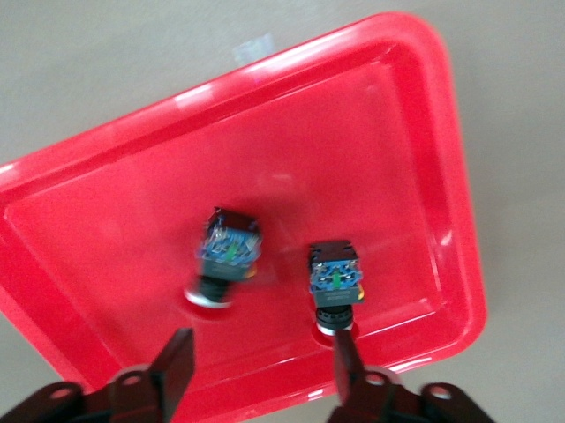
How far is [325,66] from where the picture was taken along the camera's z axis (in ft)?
0.687

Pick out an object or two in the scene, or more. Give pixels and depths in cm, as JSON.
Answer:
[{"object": "red tray", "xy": [441, 132], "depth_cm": 21.2}]

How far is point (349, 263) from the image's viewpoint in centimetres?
24.1

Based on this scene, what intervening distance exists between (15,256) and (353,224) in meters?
0.247

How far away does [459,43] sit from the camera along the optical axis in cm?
21.6

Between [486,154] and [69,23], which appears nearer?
[69,23]

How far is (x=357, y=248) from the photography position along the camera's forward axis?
0.884 feet

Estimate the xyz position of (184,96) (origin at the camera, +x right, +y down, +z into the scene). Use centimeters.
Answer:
(-5.9, -7.0, 20.0)

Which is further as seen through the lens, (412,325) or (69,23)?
(412,325)

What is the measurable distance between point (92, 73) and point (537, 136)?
0.997 feet

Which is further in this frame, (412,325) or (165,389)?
(412,325)

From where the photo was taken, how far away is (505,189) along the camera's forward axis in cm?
25.8

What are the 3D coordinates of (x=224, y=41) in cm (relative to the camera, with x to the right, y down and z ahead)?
(-3.7, -10.6, 20.8)

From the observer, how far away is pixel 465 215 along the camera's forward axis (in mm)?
235

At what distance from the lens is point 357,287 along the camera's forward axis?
247mm

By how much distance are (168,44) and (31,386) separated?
1.061 ft

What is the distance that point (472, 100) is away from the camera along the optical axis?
231mm

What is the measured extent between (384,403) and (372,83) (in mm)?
188
